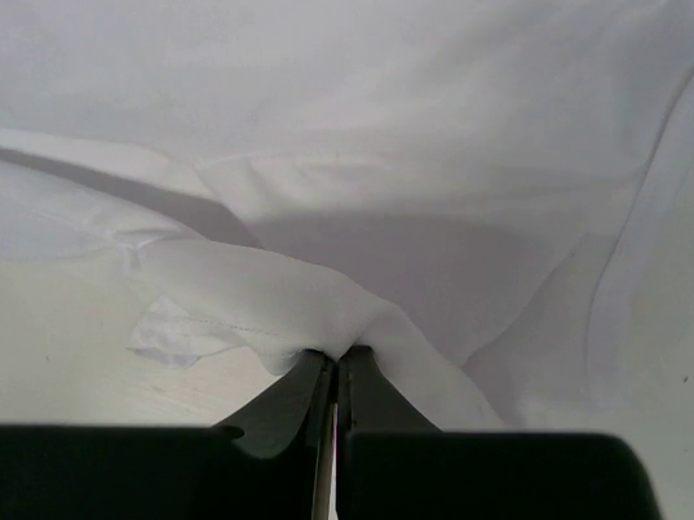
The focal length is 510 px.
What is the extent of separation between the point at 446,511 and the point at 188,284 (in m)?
0.272

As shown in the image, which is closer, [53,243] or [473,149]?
[473,149]

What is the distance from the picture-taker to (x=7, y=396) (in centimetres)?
44.6

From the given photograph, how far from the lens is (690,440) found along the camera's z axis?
236mm

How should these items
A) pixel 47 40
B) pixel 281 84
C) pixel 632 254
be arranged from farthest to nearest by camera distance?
1. pixel 47 40
2. pixel 281 84
3. pixel 632 254

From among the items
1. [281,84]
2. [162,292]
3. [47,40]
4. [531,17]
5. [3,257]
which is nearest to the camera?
[531,17]

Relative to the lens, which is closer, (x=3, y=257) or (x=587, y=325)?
(x=587, y=325)

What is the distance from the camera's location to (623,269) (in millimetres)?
212

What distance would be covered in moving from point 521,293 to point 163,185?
19.4 centimetres

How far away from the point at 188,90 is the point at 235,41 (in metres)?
0.036

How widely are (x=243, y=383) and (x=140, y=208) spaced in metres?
0.127

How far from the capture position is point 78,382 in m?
0.396

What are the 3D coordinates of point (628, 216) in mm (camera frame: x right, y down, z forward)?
(115, -18, 202)

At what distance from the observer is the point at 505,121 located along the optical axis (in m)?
0.203

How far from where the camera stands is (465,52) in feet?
0.646

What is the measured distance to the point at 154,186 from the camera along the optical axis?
279mm

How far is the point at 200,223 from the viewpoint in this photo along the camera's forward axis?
0.919ft

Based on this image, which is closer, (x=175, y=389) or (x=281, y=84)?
(x=281, y=84)

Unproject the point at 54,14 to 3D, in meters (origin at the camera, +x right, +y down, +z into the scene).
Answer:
(-0.141, -0.119, 0.252)

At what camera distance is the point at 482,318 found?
0.808 feet

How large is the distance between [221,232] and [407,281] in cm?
10.5

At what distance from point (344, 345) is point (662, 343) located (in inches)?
6.81

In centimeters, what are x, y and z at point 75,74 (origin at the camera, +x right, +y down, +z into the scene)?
(-13.8, -9.4, 26.3)
